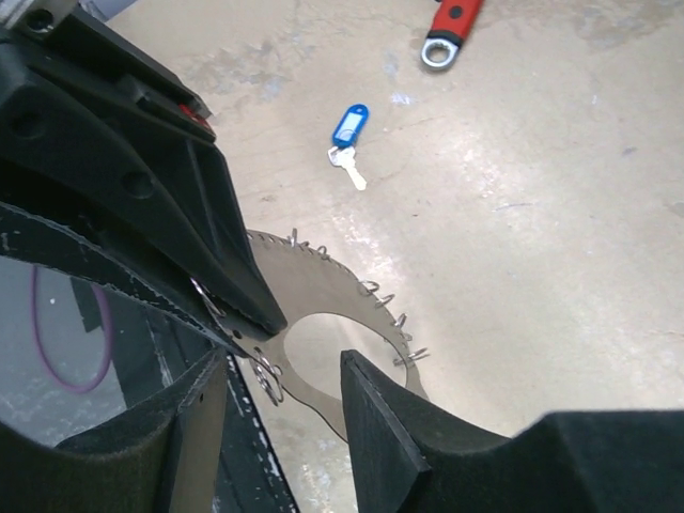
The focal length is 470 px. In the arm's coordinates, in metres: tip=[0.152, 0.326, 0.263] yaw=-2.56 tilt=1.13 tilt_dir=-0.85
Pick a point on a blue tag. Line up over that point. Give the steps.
Blue tag: pixel (355, 118)
Going straight down, the gripper lands at: (370, 380)
Gap right in the picture ≈ -0.002 m
Gap up in the picture ≈ 0.242 m
Picture right, in the arm's axes = (cos(yaw), sin(yaw)) = (cos(-2.56), sin(-2.56)) = (-0.836, -0.549)
Picture up, in the arm's axes = (-sin(yaw), cos(yaw)) = (0.549, -0.836)
Move = gap right × picture right + gap up × picture up = -0.002 × (-0.836, -0.549) + 0.242 × (0.549, -0.836) = (0.135, -0.201) m
Target = tip + move = (0.152, 0.326) + (0.135, -0.201) = (0.287, 0.125) m
Distance to move = √(0.135² + (-0.201)²) = 0.242 m
Lined up before the move (within 0.02 m)? 0.242 ≥ 0.02, so no
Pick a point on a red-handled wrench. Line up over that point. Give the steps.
Red-handled wrench: pixel (442, 32)
Going straight down, the gripper lands at: (370, 380)
Gap right in the picture ≈ 0.085 m
Gap up in the picture ≈ 0.311 m
Picture right, in the arm's axes = (cos(yaw), sin(yaw)) = (cos(-2.56), sin(-2.56)) = (-0.836, -0.549)
Picture up, in the arm's axes = (-sin(yaw), cos(yaw)) = (0.549, -0.836)
Move = gap right × picture right + gap up × picture up = 0.085 × (-0.836, -0.549) + 0.311 × (0.549, -0.836) = (0.100, -0.307) m
Target = tip + move = (0.152, 0.326) + (0.100, -0.307) = (0.252, 0.019) m
Distance to move = √(0.100² + (-0.307)²) = 0.323 m
Lined up before the move (within 0.02 m)? 0.323 ≥ 0.02, so no
